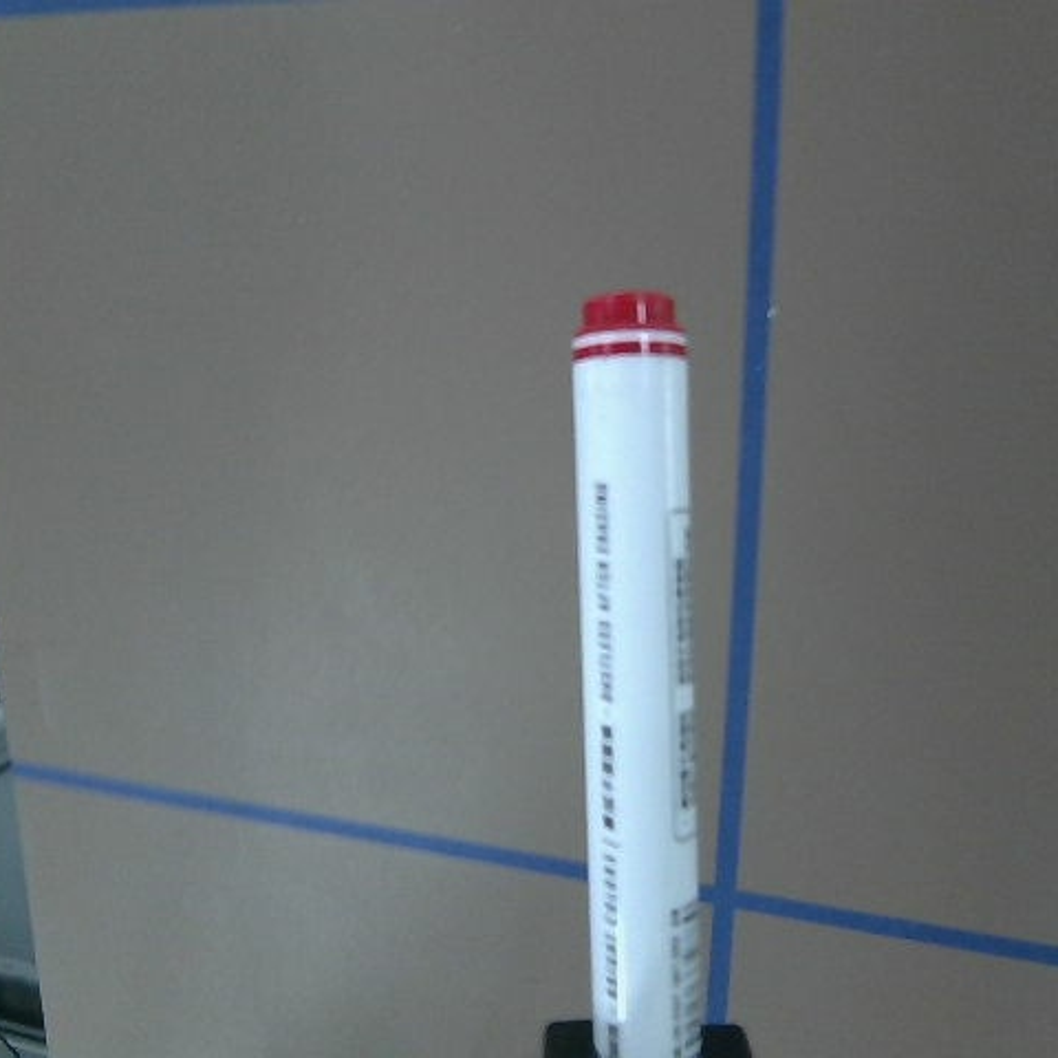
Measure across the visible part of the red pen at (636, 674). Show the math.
Physical span ≈ 1.4 cm
Endpoints: (583, 676), (693, 673)
Span in pixels = √((693 − 583)² + (676 − 673)²) = 110 px
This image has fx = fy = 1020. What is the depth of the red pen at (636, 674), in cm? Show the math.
Distance from the camera = focal length × physical span ÷ span in pixels = 1020 × 1.4 ÷ 110 = 13.0 cm
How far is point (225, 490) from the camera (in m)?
0.491
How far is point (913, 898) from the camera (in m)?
0.454
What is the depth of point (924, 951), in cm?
45.8
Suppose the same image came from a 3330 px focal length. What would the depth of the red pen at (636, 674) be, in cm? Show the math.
Distance from the camera = focal length × physical span ÷ span in pixels = 3330 × 1.4 ÷ 110 = 42.4 cm
